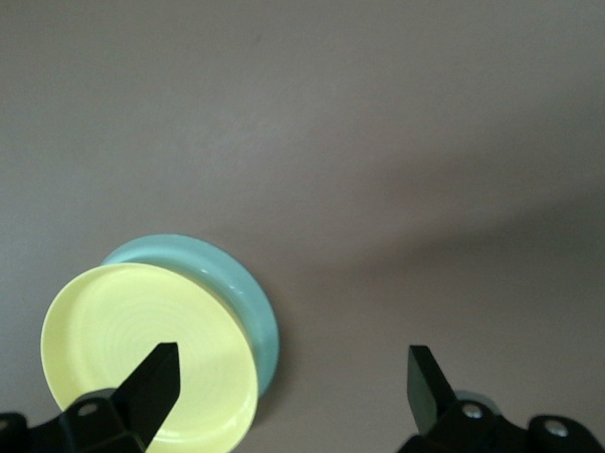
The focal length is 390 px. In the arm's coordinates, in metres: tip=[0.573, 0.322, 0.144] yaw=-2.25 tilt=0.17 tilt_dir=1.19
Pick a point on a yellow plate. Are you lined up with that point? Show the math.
Yellow plate: pixel (108, 317)
Going straight down, the gripper lands at: (339, 257)
Gap right in the image ~ -0.183 m
Gap up in the image ~ -0.046 m
Image right, in the arm's axes = (cos(yaw), sin(yaw)) = (cos(-2.25), sin(-2.25)) = (-0.628, -0.778)
Image up, in the arm's axes = (-sin(yaw), cos(yaw)) = (0.778, -0.628)
Move = gap right * image right + gap up * image up = -0.183 * (-0.628, -0.778) + (-0.046) * (0.778, -0.628) = (0.079, 0.171) m
New position = tip + move = (0.573, 0.322) + (0.079, 0.171) = (0.652, 0.493) m
Distance to move = sqrt(0.079**2 + 0.171**2) = 0.188 m
Lined up (within 0.02 m)? 0.188 >= 0.02, so no
